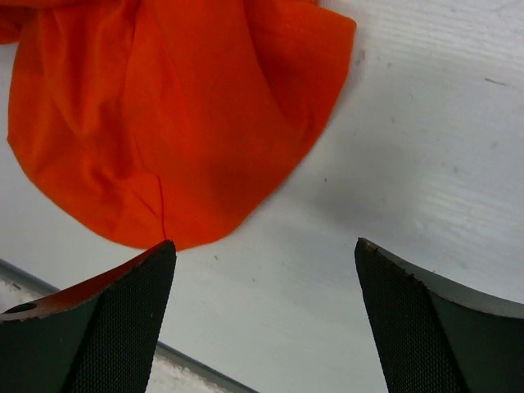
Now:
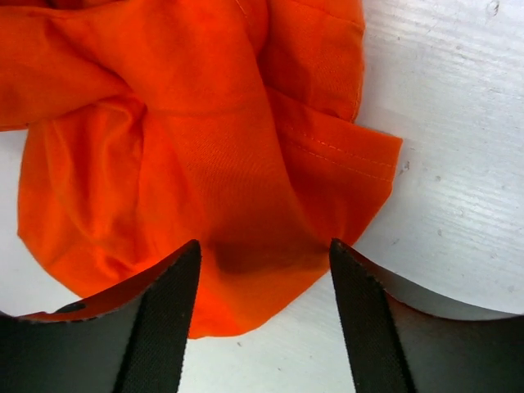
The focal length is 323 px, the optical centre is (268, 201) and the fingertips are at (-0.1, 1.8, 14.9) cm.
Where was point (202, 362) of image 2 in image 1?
[182, 279]
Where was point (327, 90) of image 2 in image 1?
out of view
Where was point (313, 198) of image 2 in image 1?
[281, 84]
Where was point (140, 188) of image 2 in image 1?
[128, 80]
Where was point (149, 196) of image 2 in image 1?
[134, 87]
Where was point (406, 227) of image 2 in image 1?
[364, 117]
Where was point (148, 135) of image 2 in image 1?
[139, 27]
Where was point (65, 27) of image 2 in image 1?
out of view
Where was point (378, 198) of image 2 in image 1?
[337, 83]
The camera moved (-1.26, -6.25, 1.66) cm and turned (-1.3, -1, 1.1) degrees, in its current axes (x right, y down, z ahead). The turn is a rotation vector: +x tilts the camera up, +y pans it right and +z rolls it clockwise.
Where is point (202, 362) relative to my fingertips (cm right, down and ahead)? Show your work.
In image 1: (182, 279)
Lens distortion: small
With the camera's turn undone = (182, 279) rotated by (1.3, 1, -1.1) degrees = (190, 273)
Disparity in y = 273 − 362 = -89 px
Pixels from centre = 273 − 201 = 72 px
Depth = (focal length × move down − pixels from centre × move ahead) ÷ disparity = (323 × (-6.25) − 72 × 1.66) ÷ (-89) = (-2018.75 − 119.52) ÷ (-89) = -2138.27 ÷ (-89) = 24.0 cm
Right of the camera = (x − centre x) × depth ÷ focal length = (202 − 268) × 24.0 ÷ 323 = -4.9 cm
Down from the camera = (y − centre y) × depth ÷ focal length = (362 − 201) × 24.0 ÷ 323 = 12.0 cm
From the fingertips = (right, down, depth) − fingertips = (-4.9, 12.0, 24.0) − (-0.1, 1.8, 14.9) = (-4.8, 10.2, 9.1) cm
Between the fingers? no
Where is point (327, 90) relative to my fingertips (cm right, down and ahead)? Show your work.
In image 1: out of view, so can't triangulate
Estimated depth ≈ 13.4 cm
Right of the camera = (x − centre x) × depth ÷ focal length = (327 − 268) × 13.4 ÷ 323 = 2.4 cm
Down from the camera = (y − centre y) × depth ÷ focal length = (90 − 201) × 13.4 ÷ 323 = -4.6 cm
From the fingertips = (right, down, depth) − fingertips = (2.4, -4.6, 13.4) − (-0.1, 1.8, 14.9) = (2.5, -6.4, -1.5) cm
Between the fingers? no
